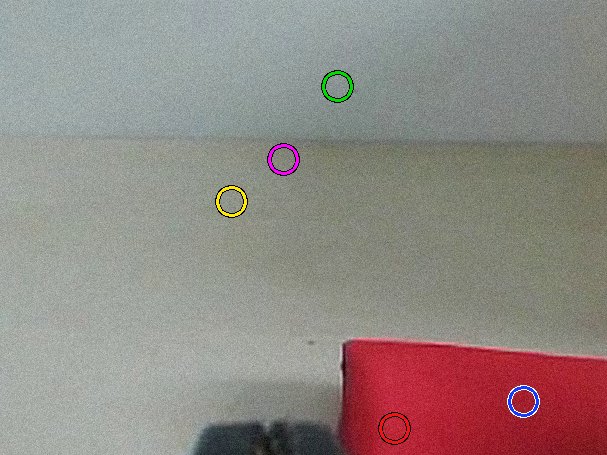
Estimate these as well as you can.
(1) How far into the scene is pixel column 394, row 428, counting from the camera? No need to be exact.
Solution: 43 cm
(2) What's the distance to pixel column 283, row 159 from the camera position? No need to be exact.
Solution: 69 cm
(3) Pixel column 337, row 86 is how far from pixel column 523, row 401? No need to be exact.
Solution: 29 cm
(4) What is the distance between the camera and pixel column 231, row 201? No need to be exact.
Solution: 64 cm
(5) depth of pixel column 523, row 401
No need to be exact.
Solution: 45 cm
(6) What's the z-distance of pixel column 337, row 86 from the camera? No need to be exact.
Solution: 69 cm
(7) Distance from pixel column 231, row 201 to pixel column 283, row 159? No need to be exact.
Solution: 6 cm
